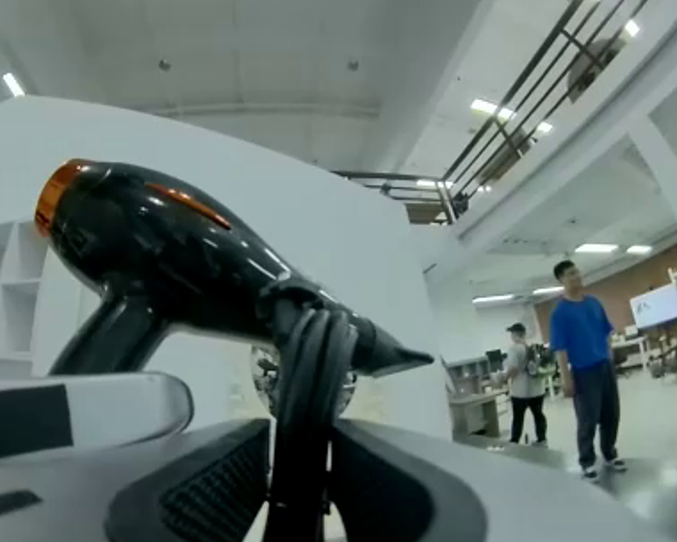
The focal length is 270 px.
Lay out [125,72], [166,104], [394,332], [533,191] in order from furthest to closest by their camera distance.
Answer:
[166,104] > [125,72] > [533,191] > [394,332]

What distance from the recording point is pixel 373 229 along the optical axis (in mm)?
1361

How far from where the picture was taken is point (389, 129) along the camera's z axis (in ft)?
14.874

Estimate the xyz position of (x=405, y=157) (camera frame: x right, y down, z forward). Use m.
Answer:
(1.315, -2.177, 5.009)

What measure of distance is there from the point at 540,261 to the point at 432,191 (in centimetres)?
220.3

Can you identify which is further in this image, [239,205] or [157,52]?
[157,52]

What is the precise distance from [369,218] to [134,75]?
426.8 centimetres

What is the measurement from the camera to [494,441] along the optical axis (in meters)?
2.658

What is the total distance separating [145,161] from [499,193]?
3.116 m

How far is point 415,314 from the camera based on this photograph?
125.3cm

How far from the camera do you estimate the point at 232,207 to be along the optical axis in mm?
1180

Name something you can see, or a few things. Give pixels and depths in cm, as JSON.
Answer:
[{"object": "dryer", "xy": [179, 254], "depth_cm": 11.5}]

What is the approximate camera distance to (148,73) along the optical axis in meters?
2.843

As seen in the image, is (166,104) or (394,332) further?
(166,104)

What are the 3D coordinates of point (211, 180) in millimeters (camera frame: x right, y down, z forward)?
(-622, -455, 1209)

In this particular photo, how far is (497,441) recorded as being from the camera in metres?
2.626

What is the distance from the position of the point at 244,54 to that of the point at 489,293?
5.780 metres

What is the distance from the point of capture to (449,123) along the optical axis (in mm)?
4383
